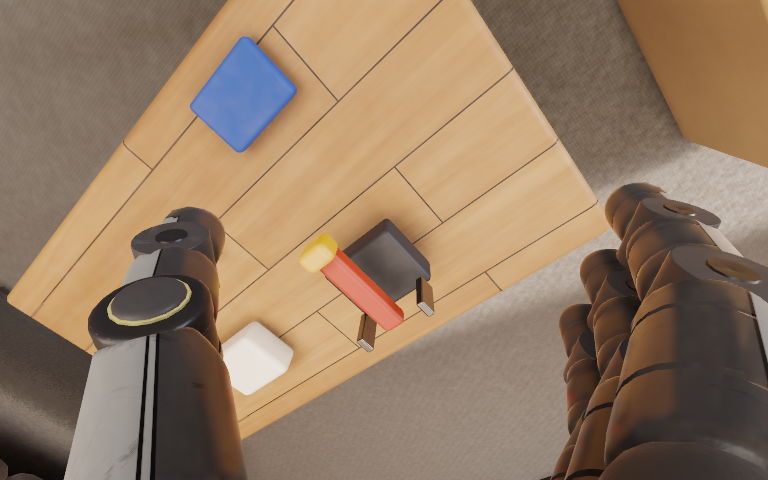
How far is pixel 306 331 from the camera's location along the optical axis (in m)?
0.699

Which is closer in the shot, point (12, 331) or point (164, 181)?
point (164, 181)

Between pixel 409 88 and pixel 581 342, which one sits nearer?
pixel 581 342

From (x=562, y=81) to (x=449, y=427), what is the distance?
1847 mm

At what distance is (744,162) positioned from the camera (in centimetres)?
123.4

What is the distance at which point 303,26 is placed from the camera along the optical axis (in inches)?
17.62

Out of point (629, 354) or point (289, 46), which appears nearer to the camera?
point (629, 354)

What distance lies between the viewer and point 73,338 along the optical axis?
75.5 centimetres

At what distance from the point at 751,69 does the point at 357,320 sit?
0.999m

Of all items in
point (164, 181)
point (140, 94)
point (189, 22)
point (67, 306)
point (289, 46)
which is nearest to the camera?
point (289, 46)

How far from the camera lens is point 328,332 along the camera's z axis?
2.286 ft

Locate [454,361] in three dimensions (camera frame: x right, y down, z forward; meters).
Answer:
(0.357, 0.616, 1.790)

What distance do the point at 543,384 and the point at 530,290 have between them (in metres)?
0.619

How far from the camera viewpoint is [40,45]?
120.6 centimetres

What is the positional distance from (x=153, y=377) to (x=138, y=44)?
4.973ft

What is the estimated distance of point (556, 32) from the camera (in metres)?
1.088

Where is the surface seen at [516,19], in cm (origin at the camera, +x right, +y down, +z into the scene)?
(40.5, -67.4, 107.9)

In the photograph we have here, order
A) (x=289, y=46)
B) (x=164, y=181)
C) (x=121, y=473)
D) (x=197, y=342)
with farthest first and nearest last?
(x=164, y=181), (x=289, y=46), (x=197, y=342), (x=121, y=473)

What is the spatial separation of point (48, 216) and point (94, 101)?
62.4cm

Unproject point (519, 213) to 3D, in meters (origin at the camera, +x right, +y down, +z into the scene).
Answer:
(0.211, -0.041, 0.549)

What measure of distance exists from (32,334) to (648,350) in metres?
2.425

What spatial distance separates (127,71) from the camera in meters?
1.227

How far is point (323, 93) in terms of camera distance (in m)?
0.484
